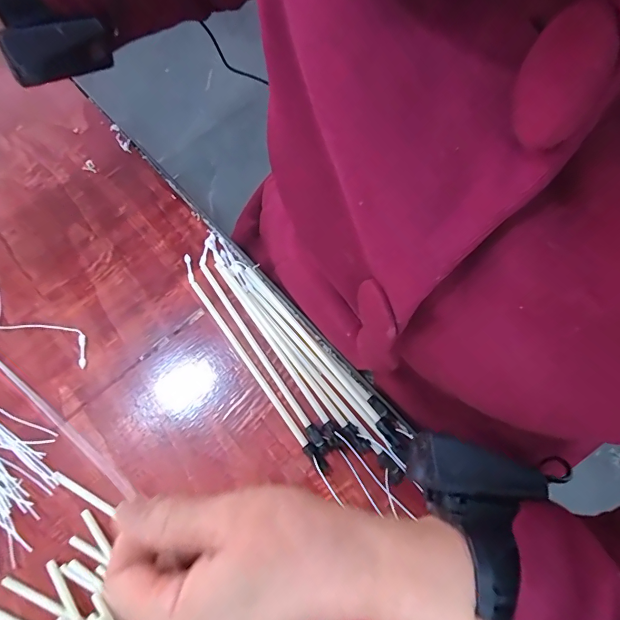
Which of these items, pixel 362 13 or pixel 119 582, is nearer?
pixel 362 13

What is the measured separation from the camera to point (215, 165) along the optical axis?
1.253 metres

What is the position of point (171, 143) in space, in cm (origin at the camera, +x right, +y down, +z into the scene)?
(-43.4, -52.2, 128.1)

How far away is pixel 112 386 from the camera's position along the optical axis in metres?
0.357

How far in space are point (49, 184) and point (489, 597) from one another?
19.69 inches

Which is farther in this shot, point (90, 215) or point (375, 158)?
point (90, 215)

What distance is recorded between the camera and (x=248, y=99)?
133.3 centimetres

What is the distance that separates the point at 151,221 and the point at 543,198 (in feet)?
1.187

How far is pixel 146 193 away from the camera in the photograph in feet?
1.380

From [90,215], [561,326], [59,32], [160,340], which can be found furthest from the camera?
[90,215]

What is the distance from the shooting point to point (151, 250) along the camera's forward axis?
39.7 centimetres

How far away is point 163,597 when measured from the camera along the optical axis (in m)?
0.167

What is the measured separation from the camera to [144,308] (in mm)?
376

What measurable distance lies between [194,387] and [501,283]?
10.64 inches

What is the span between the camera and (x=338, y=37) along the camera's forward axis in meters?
0.161

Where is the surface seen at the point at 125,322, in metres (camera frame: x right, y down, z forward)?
(-0.168, 0.012, 0.372)

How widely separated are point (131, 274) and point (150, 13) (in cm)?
21.8

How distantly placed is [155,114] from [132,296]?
3.411ft

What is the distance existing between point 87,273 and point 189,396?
15.9 centimetres

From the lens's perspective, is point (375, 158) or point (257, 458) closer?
point (375, 158)

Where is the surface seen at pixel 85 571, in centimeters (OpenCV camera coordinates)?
(-16.5, 19.2, 30.0)

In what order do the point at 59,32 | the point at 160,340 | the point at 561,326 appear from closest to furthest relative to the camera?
the point at 561,326
the point at 59,32
the point at 160,340

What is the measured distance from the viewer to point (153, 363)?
1.184 feet
